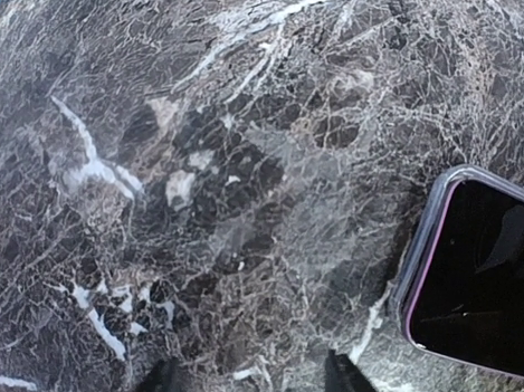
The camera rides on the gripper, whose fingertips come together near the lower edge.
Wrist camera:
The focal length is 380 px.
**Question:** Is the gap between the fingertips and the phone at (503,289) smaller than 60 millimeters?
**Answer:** No

